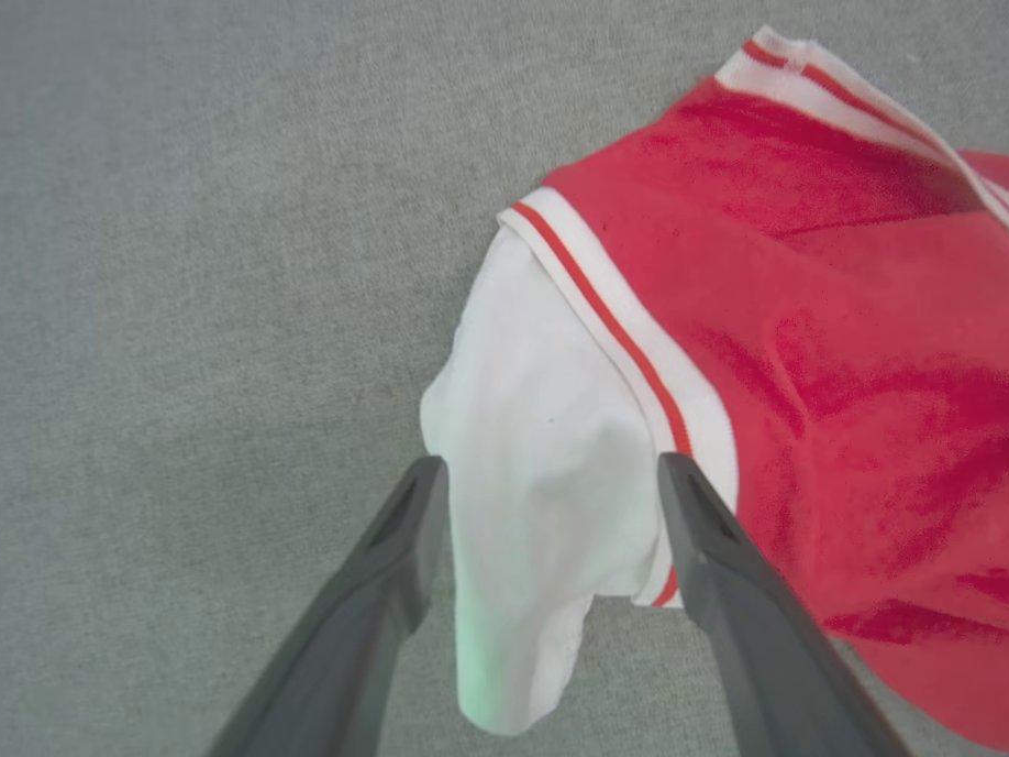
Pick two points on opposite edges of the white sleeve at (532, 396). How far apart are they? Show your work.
Real span ≈ 12.2 cm
Endpoints: (510, 231), (570, 675)
Span in the image = sqrt((570 - 510)^2 + (675 - 231)^2) = 448 px
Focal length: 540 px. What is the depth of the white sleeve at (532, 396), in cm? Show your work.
Depth = focal length * real span / span in the image = 540 * 12.2 / 448 = 14.7 cm
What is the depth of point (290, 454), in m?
0.172
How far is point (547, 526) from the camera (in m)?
0.130
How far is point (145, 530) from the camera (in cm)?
17.3
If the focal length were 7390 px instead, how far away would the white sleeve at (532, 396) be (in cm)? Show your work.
Depth = focal length * real span / span in the image = 7390 * 12.2 / 448 = 201.2 cm
